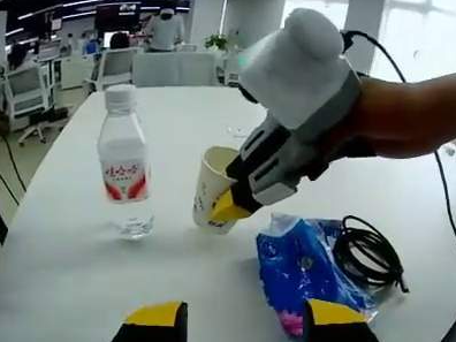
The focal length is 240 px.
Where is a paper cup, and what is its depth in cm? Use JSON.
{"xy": [213, 182], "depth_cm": 22.8}
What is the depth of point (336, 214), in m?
0.375
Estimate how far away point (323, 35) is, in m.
0.111
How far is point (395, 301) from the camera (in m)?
0.244
